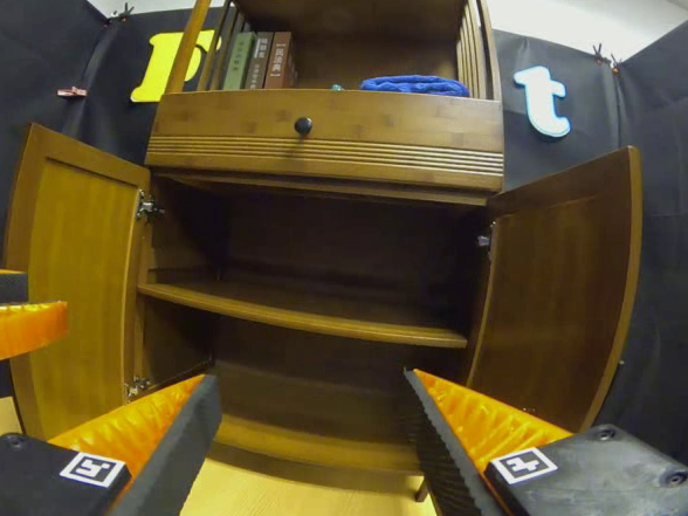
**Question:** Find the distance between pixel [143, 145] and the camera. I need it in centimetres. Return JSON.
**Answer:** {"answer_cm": 96.7}

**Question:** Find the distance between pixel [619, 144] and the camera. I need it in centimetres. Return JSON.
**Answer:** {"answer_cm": 97.5}

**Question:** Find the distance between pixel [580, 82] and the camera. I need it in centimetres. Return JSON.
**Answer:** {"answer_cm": 99.7}

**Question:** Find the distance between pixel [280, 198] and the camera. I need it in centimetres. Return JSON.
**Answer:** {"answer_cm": 86.4}

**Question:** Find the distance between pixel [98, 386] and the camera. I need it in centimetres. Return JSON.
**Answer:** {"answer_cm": 47.5}

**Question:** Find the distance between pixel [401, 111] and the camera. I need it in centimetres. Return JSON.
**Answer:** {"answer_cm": 49.2}

